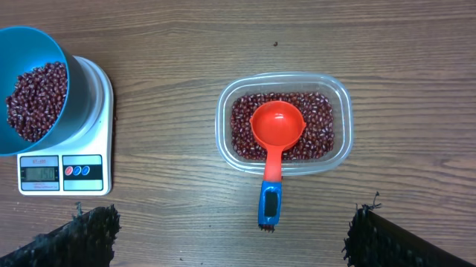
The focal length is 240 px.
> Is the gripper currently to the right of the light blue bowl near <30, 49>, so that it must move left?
yep
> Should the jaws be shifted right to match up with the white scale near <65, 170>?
nope
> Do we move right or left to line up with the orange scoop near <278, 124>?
right
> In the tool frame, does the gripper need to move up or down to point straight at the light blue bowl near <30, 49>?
up
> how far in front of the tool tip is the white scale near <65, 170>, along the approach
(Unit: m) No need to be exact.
0.24 m
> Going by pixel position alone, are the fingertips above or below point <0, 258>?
above
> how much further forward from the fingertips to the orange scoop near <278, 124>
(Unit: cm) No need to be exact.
22 cm
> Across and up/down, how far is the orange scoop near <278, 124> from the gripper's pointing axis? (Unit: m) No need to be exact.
right: 0.05 m, down: 0.05 m
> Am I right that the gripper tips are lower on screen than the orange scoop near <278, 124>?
yep
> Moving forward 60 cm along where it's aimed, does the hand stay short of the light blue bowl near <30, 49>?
nope
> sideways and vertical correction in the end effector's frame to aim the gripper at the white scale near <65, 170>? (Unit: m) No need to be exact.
left: 0.27 m, down: 0.14 m
